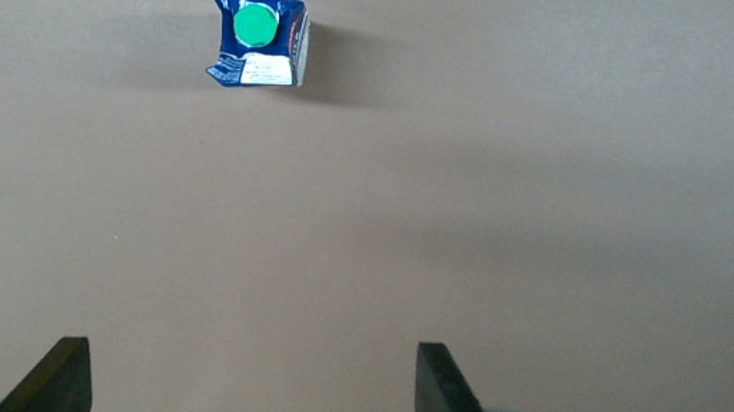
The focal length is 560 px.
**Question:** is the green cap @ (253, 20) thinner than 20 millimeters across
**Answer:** Nope.

